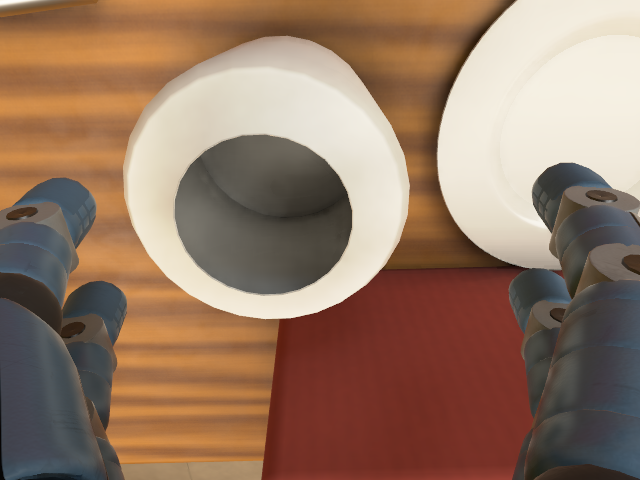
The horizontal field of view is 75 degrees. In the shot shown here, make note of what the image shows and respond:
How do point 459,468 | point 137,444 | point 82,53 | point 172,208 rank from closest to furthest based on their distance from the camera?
point 172,208 → point 459,468 → point 82,53 → point 137,444

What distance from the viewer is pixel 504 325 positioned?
296 mm

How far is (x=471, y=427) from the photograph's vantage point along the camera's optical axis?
225 millimetres

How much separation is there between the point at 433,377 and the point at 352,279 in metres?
0.097

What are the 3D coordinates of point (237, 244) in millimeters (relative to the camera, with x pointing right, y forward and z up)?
(-57, 287, -3)

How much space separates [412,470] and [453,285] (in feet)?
0.549

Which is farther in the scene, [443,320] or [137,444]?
[137,444]

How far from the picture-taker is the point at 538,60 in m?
0.283

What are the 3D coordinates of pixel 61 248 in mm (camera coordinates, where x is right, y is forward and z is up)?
(-60, 97, -2)

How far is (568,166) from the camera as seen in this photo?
11.8cm

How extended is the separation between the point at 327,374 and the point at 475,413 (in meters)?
0.087

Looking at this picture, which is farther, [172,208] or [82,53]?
[82,53]

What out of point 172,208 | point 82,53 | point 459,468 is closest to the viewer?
point 172,208

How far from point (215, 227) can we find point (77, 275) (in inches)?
6.86

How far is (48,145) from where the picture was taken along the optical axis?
0.317m

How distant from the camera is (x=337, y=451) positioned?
0.705 ft

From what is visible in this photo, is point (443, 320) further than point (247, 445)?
No

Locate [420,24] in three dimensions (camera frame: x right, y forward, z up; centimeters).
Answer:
(6.7, 28.0, 14.5)

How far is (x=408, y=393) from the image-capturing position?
0.808 ft

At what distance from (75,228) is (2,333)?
0.056 meters

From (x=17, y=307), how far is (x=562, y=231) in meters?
0.111

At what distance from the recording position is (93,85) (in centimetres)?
29.7

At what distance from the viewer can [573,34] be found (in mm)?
274
